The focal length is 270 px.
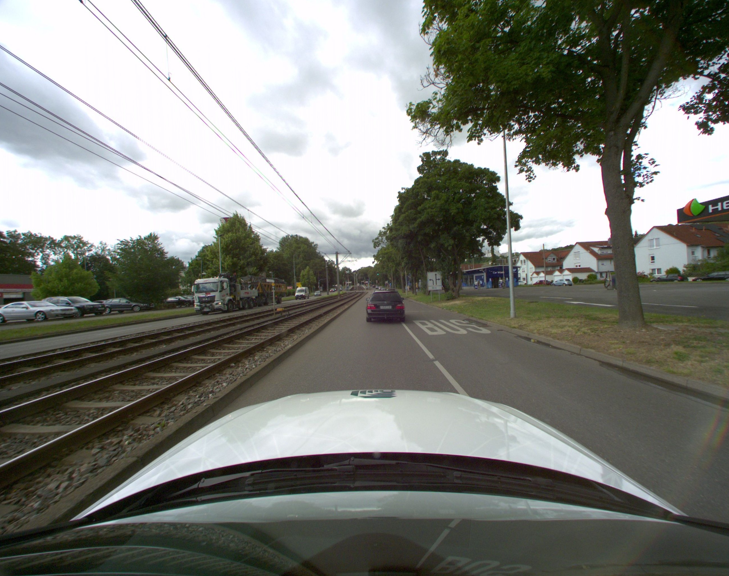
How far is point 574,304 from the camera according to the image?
12535 millimetres

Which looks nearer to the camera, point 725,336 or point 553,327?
point 725,336

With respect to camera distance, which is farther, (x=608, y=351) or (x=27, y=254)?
(x=27, y=254)

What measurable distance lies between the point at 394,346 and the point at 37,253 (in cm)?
9526

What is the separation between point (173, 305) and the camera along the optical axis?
1202 inches

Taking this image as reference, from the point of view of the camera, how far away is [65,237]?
73.3 meters

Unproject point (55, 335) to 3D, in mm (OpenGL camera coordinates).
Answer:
(-15211, -2300, -13780)

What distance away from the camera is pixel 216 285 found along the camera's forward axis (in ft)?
82.9

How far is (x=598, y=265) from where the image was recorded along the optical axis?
60803 millimetres

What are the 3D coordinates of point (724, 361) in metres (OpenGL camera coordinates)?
(5.48, -1.10, -4.06)

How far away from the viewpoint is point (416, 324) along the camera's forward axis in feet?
37.5

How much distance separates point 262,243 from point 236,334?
30.3 metres

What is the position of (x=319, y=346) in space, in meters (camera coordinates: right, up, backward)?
(-1.19, -1.54, -7.31)

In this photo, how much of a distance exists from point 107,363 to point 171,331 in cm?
557

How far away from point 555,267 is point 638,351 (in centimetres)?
8896

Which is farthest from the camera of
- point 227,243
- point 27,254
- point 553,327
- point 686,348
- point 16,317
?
point 27,254

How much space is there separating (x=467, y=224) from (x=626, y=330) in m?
16.4

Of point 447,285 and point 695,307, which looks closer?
point 695,307

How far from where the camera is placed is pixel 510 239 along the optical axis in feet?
35.3

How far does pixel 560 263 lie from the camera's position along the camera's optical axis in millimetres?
77838

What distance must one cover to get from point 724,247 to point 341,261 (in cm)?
6309

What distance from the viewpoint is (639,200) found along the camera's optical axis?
646cm

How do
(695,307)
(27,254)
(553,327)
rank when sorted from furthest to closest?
(27,254)
(695,307)
(553,327)
